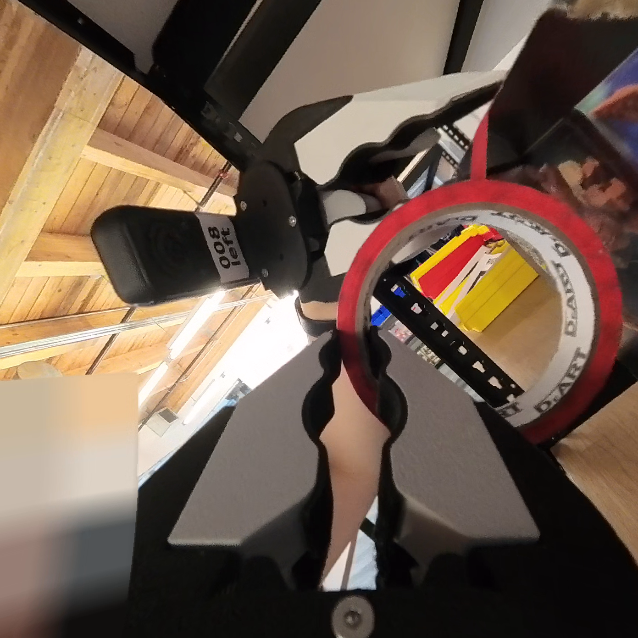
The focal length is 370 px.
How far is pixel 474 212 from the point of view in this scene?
0.123m

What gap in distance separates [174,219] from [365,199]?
0.097 metres

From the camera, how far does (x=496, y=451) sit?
74 mm

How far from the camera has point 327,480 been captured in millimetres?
74

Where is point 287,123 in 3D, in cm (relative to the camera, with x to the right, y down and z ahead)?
(-1.3, -9.6, 20.2)

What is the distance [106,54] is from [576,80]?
1.360ft

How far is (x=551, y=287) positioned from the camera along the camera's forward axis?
77.7 centimetres

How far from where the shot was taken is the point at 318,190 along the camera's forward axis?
0.215 meters

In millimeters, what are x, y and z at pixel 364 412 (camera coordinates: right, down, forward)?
(50, 98, 373)

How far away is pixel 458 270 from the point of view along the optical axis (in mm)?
1365

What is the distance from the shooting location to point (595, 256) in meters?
0.111

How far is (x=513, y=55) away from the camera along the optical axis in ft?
3.297

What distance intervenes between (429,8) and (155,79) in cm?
69.6

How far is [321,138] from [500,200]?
0.100 meters

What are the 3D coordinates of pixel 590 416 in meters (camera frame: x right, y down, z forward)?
(0.325, 0.116, 0.393)

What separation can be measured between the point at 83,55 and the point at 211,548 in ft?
6.864

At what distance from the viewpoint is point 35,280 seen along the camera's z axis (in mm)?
3141
